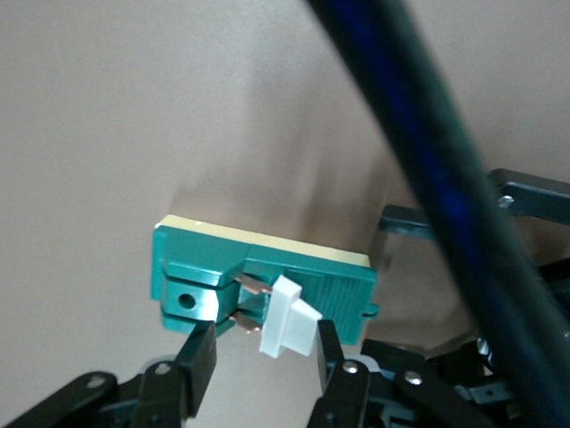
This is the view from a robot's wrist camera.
**what depth is the white block near [291, 318] at
Roughly is fine.**
I'd say 6 inches.

**Find out if the switch near [206, 267] is farther than 10 inches from the camera
Write 1 for yes and 0 for no.**
0

**distance the switch near [206, 267] and the white block near [291, 318]
Roughly is fine.**
I'd say 2 inches.

**For the spot at pixel [284, 227] and the spot at pixel [531, 205], whose distance to the camera is larger?**
Probably the spot at pixel [284, 227].

**How distant is the spot at pixel [539, 165] from the spot at pixel [490, 358]? Roughly is fine.**
Looks like 4 inches.

